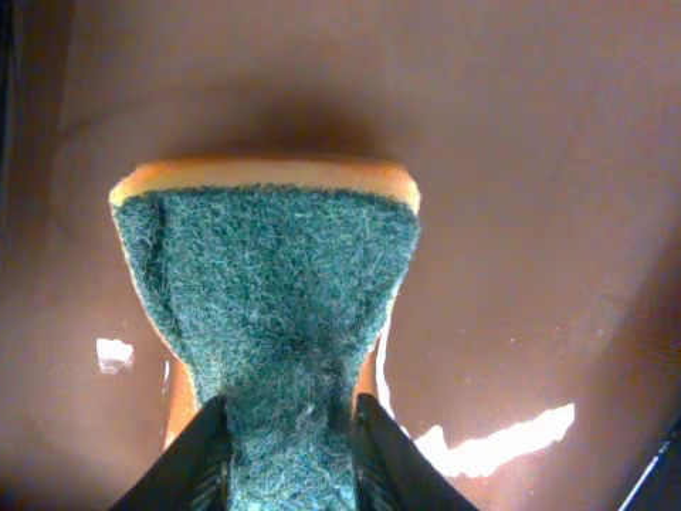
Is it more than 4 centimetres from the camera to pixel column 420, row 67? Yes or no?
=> yes
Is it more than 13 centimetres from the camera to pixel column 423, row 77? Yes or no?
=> no
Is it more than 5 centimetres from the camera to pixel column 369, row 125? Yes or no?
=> yes
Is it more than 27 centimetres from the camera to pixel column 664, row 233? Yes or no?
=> no
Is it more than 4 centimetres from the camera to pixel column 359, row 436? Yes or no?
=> yes
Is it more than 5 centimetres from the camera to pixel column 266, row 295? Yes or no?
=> yes
